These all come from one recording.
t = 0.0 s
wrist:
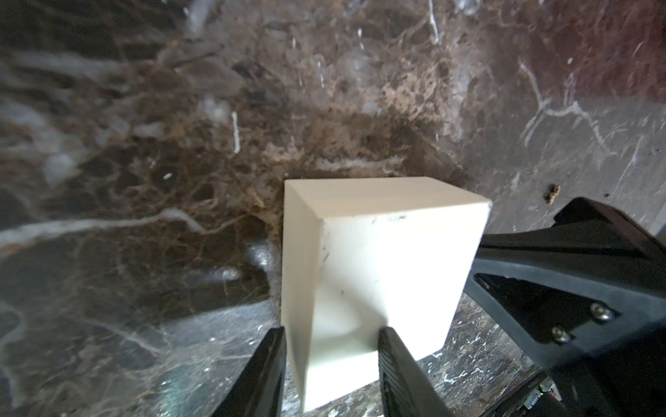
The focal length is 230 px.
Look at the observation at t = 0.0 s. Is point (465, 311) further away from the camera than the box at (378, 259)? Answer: Yes.
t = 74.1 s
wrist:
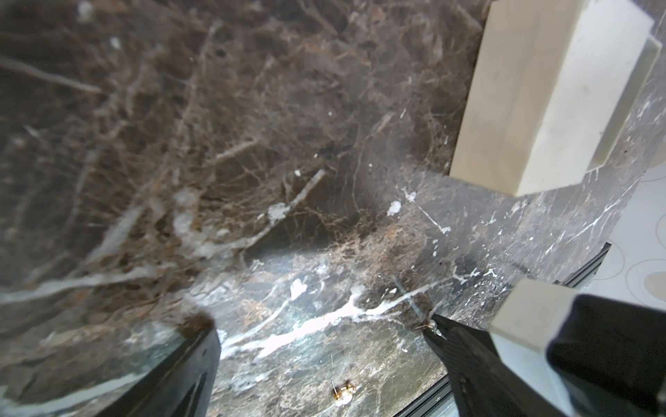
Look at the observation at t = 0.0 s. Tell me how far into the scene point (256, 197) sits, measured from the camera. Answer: 9.1 centimetres.
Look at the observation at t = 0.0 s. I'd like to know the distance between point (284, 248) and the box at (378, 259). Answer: 4.2 centimetres.
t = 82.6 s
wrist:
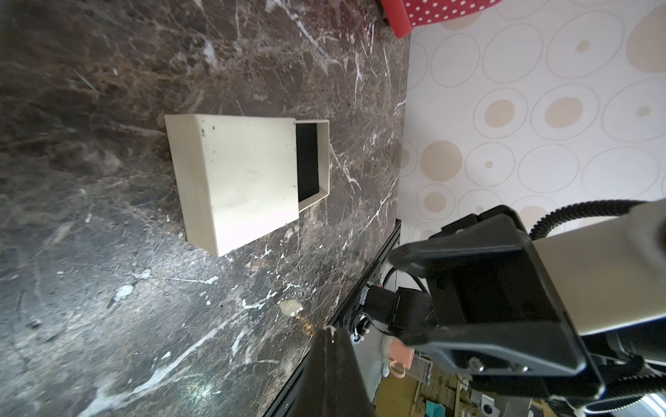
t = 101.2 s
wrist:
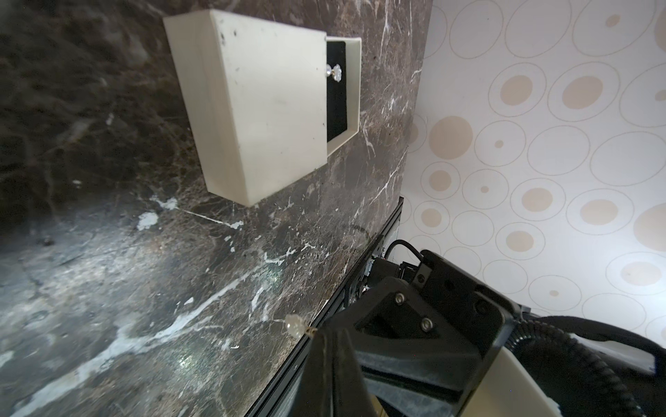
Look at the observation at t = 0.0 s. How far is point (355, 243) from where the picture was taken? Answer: 7.1 centimetres.
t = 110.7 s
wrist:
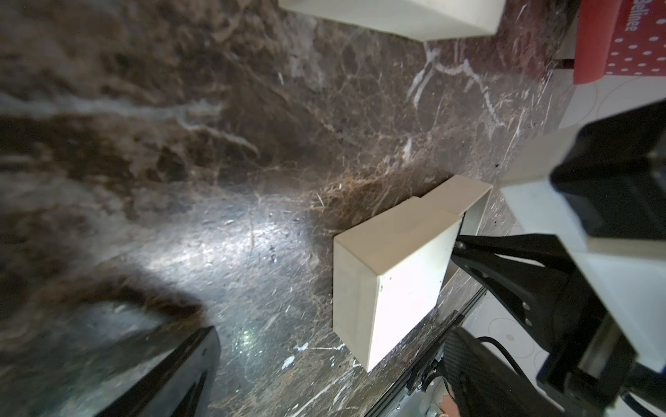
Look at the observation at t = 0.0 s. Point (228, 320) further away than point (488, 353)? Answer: No.
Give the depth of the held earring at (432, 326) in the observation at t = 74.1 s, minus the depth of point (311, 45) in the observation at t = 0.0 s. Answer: 11.8 centimetres.
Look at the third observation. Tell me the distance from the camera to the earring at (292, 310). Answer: 28.6 centimetres.
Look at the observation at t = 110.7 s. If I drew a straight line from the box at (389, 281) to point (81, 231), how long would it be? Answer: 11.5 centimetres.
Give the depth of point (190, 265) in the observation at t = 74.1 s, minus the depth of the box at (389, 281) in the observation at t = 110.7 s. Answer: -3.4 centimetres.
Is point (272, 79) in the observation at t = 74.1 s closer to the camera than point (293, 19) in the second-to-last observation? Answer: Yes.
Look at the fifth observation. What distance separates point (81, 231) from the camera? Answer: 6.3 centimetres.
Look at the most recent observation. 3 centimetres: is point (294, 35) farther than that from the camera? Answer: Yes.
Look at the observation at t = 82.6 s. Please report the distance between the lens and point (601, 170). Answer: 49.0 centimetres.
